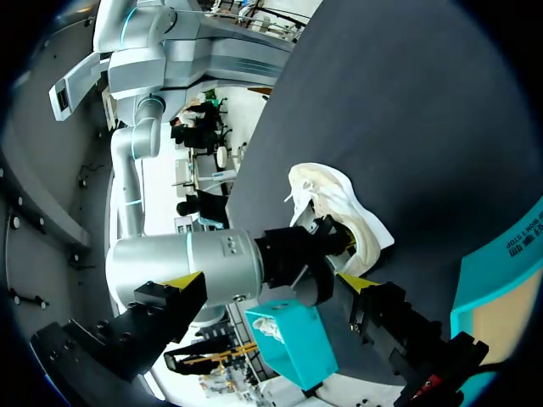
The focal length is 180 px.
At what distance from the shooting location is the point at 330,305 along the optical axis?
425 mm

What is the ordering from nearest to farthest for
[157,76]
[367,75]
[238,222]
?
[367,75]
[157,76]
[238,222]

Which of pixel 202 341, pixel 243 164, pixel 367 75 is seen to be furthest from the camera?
pixel 202 341

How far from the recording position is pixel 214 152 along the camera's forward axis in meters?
3.519

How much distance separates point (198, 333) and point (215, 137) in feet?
11.760

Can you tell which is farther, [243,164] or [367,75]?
[243,164]

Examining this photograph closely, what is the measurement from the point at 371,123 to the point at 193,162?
363.1 cm

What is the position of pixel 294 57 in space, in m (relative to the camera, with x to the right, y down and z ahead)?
(0.075, -0.454, 0.394)

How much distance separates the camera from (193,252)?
6.79 inches

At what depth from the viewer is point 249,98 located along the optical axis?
95.16 inches

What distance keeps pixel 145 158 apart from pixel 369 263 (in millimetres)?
681

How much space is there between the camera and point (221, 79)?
0.695 meters

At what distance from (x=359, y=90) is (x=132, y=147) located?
2.111ft

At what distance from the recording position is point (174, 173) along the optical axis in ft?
11.680

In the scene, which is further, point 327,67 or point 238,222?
point 238,222

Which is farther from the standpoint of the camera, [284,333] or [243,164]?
[243,164]

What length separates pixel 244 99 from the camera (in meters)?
2.586

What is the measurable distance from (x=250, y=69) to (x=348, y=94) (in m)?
0.584

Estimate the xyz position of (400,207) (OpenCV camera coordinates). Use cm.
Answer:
(22.2, -0.1, 24.7)

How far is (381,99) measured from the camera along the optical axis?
0.765ft

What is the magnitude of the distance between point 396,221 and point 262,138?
0.537 metres

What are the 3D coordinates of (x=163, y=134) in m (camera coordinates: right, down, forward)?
(-2.784, -1.924, 3.803)

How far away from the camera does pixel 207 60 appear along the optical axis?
51.0cm
